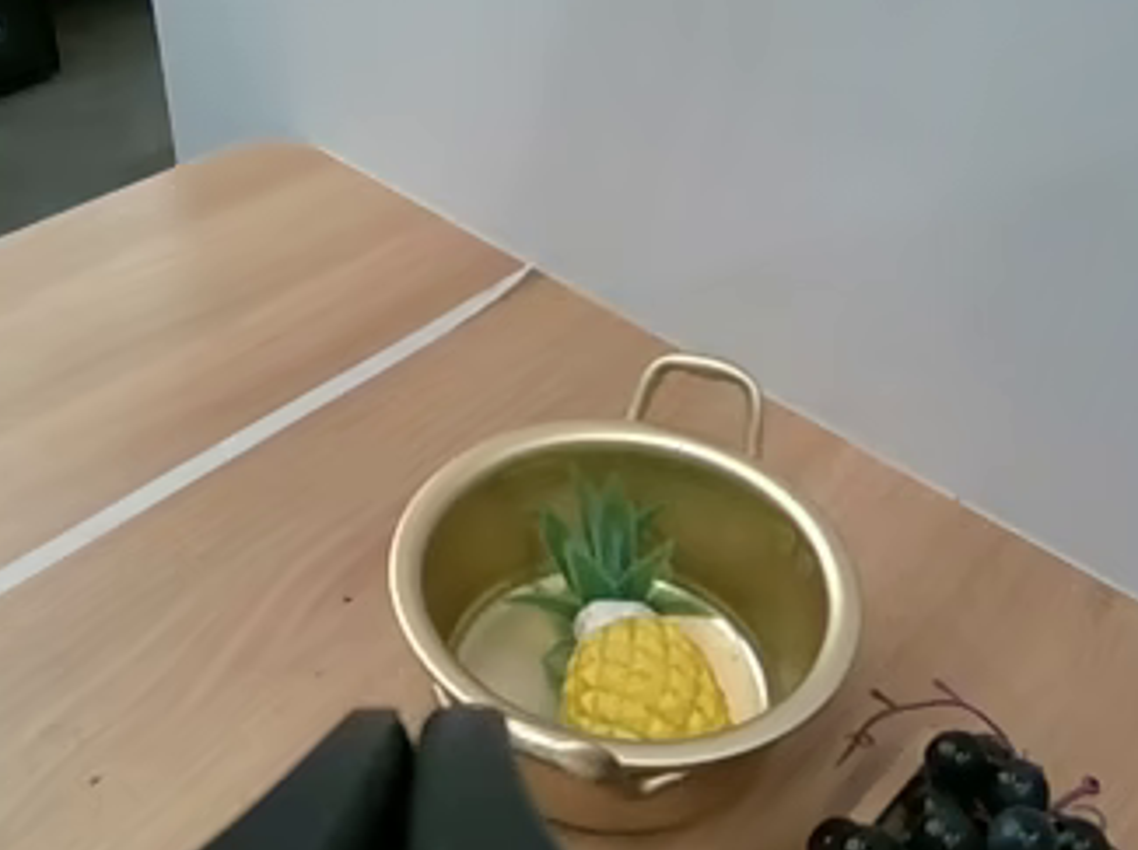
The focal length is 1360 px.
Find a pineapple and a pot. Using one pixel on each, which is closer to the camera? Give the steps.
Pineapple: at (632, 676), depth ≈ 46.3 cm
Pot: at (758, 554), depth ≈ 52.8 cm
Compare the depths: 46.3 < 52.8
Answer: pineapple
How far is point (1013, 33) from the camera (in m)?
0.511
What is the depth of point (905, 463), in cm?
64.6
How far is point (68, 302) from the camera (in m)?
0.695
